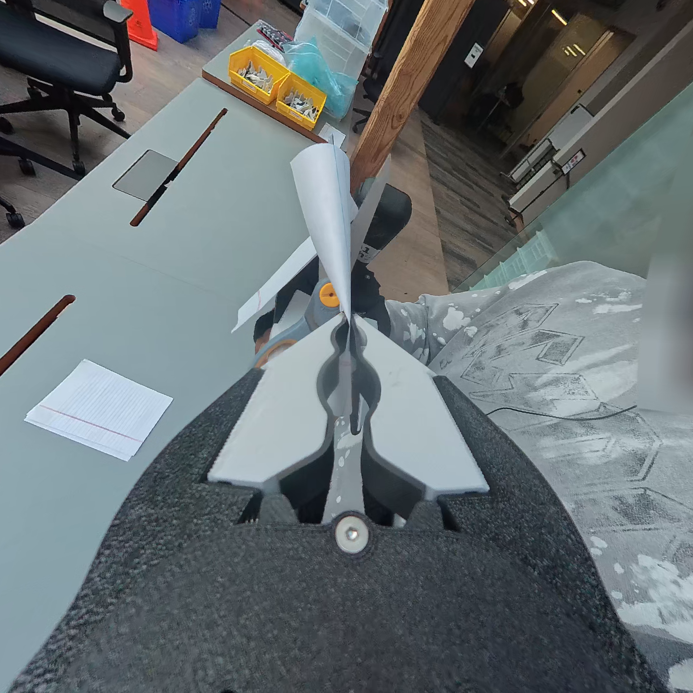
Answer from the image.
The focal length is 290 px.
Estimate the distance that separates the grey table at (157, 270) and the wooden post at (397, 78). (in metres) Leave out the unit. 1.600
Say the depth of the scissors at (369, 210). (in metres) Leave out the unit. 0.180
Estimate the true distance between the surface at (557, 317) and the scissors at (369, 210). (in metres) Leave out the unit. 0.304
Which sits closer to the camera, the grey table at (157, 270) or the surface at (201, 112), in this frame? grey table at (157, 270)
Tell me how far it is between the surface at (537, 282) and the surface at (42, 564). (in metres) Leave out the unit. 0.845
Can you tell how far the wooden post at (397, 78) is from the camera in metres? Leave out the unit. 1.515
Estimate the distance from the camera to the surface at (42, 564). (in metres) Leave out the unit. 0.443
